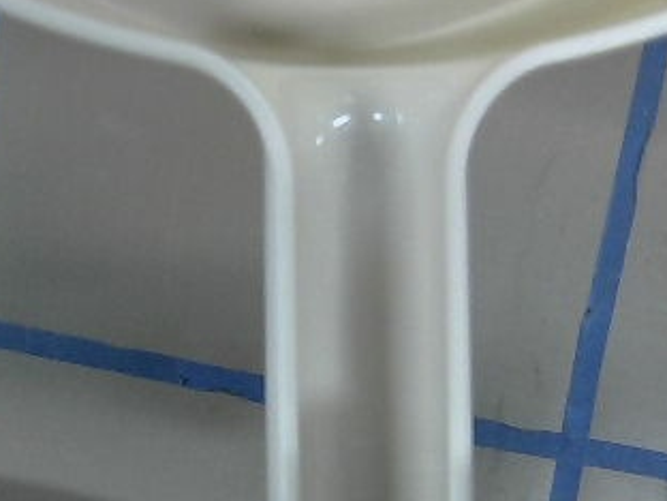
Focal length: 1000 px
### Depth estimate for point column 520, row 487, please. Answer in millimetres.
363 millimetres or so.

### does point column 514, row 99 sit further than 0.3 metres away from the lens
Yes

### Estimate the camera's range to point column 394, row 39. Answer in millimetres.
It's about 212 millimetres away.

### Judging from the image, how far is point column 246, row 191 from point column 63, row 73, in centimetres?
I get 7.8 centimetres.

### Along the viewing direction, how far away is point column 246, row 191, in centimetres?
Depth: 36.3 centimetres.

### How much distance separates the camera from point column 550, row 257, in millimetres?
Estimated at 368 millimetres.

